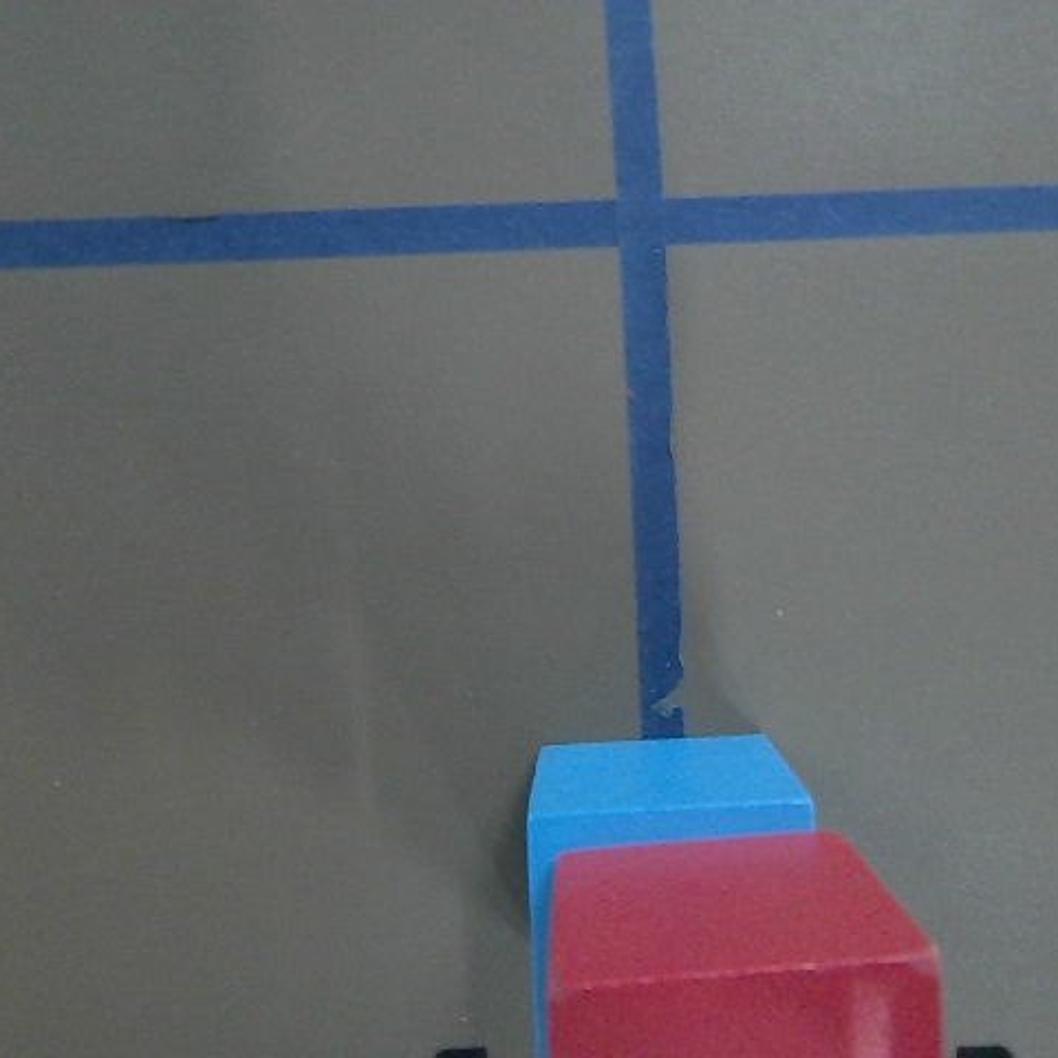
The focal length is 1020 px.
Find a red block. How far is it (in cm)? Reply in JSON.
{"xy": [739, 946], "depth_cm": 13.4}
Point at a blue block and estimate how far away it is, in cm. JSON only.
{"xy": [600, 794], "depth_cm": 18.4}
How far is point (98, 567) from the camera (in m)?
0.217
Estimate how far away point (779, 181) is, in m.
0.221
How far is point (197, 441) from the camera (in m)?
0.217
